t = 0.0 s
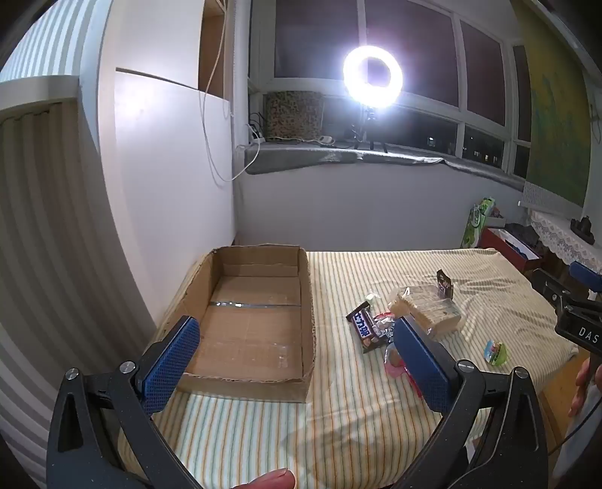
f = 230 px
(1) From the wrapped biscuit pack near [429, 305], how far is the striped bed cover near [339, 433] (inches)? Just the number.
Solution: 7.9
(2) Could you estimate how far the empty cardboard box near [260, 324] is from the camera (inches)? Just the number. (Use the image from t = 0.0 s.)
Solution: 12.6
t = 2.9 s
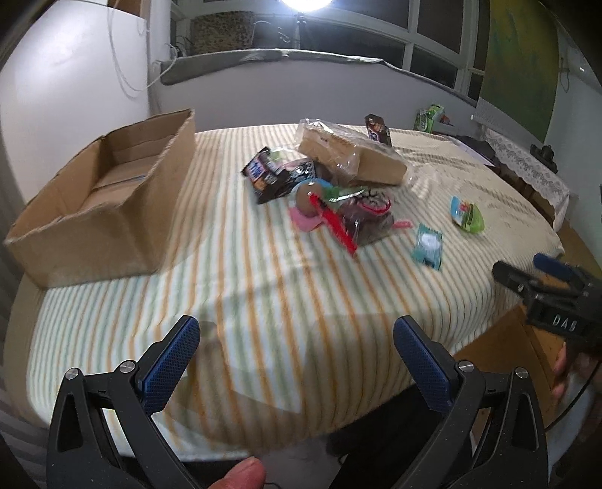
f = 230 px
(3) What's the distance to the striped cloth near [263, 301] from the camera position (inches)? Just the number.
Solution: 5.1
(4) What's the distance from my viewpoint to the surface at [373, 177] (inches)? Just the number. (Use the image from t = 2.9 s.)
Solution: 8.2
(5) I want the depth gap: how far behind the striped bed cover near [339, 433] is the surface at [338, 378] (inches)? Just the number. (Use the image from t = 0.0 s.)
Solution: 2.5
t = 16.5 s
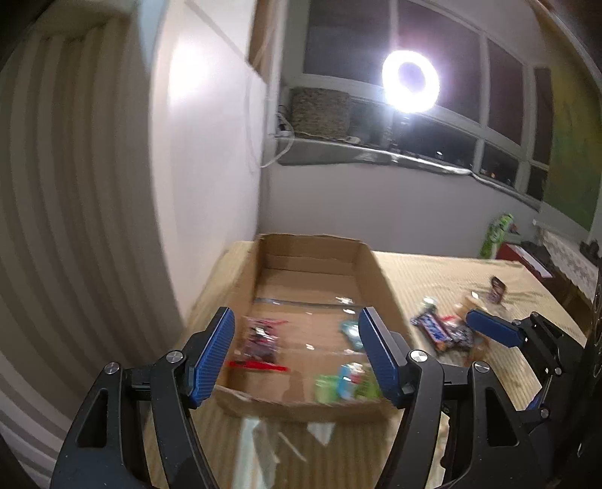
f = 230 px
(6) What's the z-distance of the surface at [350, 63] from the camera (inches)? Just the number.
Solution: 43.8
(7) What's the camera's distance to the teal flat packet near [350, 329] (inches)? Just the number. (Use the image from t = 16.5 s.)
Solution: 10.3
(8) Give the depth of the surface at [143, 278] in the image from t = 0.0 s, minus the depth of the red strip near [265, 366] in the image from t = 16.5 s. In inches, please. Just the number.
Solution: 3.3
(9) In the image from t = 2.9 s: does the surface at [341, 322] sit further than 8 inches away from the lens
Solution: No
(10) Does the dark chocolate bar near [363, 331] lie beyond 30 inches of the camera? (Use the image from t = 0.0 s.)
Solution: No
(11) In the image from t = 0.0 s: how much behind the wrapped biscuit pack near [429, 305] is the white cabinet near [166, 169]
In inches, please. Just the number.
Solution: 2.7
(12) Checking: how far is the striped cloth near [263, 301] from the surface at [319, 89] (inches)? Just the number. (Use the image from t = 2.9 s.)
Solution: 32.9
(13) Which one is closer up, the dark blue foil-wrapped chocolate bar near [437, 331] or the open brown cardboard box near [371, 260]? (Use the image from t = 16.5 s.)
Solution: dark blue foil-wrapped chocolate bar
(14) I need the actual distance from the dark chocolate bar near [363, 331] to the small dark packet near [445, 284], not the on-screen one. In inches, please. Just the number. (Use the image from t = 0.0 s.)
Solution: 6.3
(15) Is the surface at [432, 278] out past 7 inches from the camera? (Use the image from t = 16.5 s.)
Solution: Yes
